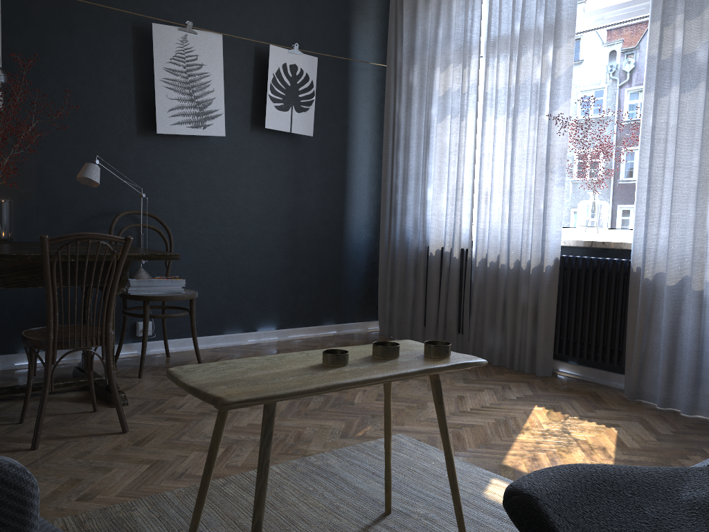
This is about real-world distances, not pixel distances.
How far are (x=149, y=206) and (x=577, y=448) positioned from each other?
2.86 m

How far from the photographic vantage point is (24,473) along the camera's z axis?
0.79 m

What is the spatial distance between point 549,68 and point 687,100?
2.85 feet

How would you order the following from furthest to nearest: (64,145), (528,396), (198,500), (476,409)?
(64,145) > (528,396) > (476,409) > (198,500)

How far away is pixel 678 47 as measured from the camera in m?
3.08

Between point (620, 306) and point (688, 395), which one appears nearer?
point (688, 395)

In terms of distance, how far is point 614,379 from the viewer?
3.55m

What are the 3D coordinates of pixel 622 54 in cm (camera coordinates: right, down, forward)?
(162, -133, 370)

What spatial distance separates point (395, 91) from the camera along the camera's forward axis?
4705 mm

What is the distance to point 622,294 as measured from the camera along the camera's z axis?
11.0ft

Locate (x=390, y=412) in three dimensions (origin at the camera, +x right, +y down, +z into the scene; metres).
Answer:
(0.11, 0.39, 1.77)

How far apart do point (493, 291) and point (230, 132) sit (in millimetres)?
2076

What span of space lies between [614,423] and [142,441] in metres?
2.10

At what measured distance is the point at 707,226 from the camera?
295 centimetres

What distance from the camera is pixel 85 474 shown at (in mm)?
2098

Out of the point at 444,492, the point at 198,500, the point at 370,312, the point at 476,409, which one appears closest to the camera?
the point at 198,500

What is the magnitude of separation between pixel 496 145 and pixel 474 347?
1339mm

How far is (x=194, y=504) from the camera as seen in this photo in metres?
1.90

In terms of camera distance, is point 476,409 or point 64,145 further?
point 64,145

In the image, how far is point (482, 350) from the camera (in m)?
4.05

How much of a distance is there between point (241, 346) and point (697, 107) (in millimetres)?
3104

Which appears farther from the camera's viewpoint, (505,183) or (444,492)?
(505,183)

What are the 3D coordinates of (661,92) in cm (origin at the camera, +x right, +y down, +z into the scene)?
(155, -93, 310)
